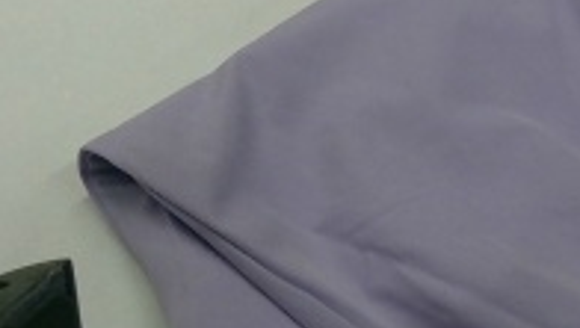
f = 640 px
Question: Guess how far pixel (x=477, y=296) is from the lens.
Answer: It's about 136mm away.

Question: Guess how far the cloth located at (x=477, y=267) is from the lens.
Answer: It's about 141mm away.

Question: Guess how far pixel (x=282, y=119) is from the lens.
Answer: It's about 167mm away.

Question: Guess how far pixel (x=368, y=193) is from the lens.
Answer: It's about 154mm away.

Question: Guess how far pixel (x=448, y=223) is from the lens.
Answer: It's about 149mm away.

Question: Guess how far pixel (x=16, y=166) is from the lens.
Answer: It's about 170mm away.

